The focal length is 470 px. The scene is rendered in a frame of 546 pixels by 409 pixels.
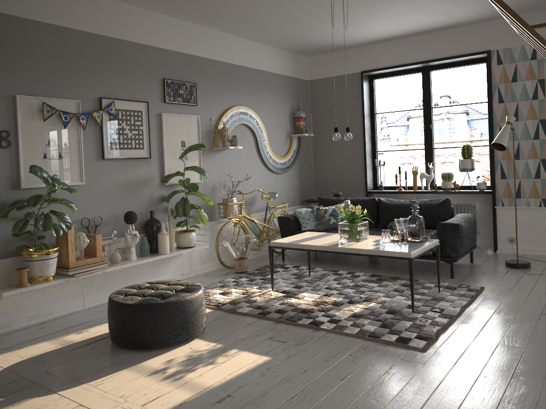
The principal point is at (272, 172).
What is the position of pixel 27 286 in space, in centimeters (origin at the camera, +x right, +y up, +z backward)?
(-194, -91, -373)

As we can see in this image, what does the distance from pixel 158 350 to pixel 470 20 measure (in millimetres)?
5349

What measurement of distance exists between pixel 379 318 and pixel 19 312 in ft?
9.76

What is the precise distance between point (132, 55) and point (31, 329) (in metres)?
2.78

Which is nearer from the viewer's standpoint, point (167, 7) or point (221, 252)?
point (167, 7)

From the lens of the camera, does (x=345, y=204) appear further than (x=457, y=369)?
Yes

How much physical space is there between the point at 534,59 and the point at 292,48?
127 inches

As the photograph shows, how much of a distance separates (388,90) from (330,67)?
33326mm

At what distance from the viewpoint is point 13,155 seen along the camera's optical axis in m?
3.95

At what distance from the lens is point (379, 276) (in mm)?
5069

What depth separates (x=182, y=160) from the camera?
5442 mm

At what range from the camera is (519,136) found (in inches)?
235

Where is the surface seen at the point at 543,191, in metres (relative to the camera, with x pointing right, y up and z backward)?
(3.34, -0.24, -5.83)

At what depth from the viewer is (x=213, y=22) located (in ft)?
18.5

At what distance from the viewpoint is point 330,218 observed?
599 centimetres

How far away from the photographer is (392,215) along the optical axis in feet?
19.0

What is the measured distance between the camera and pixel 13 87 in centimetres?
396

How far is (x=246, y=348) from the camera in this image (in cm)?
330

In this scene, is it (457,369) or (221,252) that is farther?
(221,252)

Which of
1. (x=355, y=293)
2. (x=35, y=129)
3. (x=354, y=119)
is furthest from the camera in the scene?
(x=354, y=119)

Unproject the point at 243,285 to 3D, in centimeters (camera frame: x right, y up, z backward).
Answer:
(-30, -118, -494)

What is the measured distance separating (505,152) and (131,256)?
473cm

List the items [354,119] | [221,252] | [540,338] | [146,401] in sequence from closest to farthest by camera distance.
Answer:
[146,401], [540,338], [221,252], [354,119]
